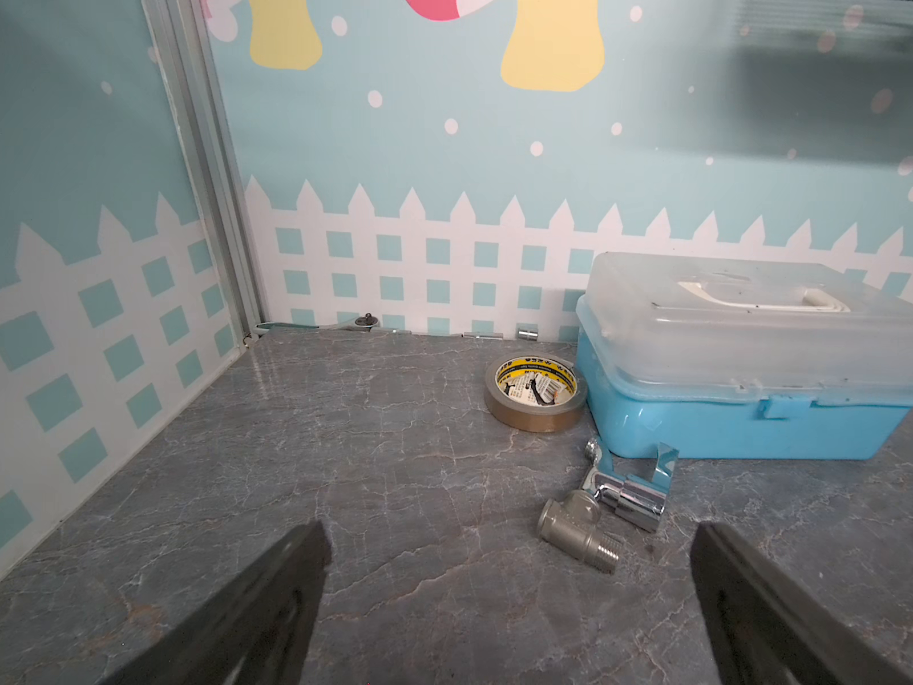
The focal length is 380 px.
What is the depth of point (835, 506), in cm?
29.6
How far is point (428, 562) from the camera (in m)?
0.238
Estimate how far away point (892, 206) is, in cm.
46.0
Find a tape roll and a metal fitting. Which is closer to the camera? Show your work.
Tape roll: pixel (537, 389), depth ≈ 37.0 cm
Metal fitting: pixel (568, 522), depth ≈ 24.1 cm
Comparison: 24.1 < 37.0
Answer: metal fitting
